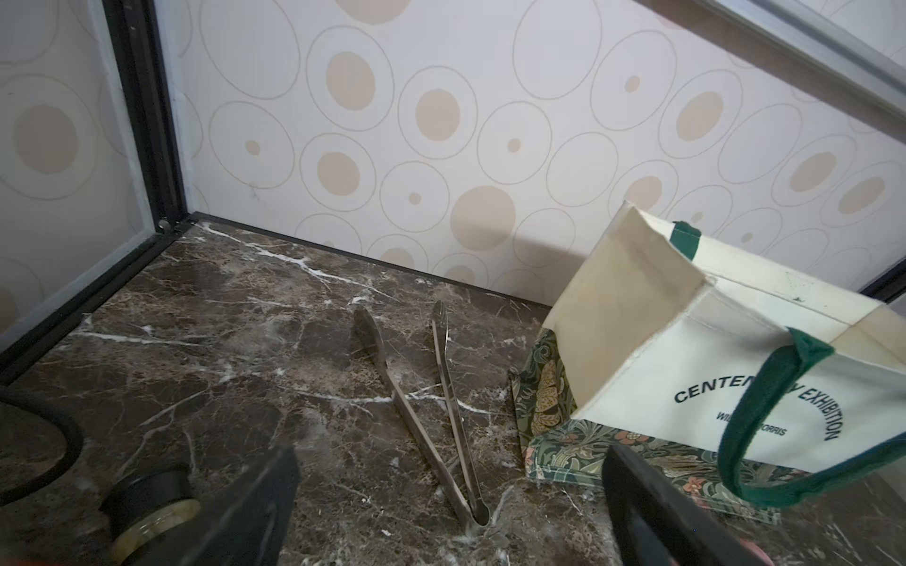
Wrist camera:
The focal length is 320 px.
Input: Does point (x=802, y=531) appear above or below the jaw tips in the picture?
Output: Below.
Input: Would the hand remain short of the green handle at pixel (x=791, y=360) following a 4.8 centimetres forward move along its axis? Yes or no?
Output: Yes.
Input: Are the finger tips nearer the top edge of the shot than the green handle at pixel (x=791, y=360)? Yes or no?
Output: No.
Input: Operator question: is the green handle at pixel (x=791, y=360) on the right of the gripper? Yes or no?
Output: Yes.
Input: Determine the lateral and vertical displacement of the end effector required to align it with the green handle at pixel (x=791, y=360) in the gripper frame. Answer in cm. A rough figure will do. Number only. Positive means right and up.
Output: [21, -4]
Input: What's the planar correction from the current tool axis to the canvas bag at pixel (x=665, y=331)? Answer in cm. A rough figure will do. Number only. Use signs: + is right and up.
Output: [15, -4]
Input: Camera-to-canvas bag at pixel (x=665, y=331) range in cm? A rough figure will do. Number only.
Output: 21
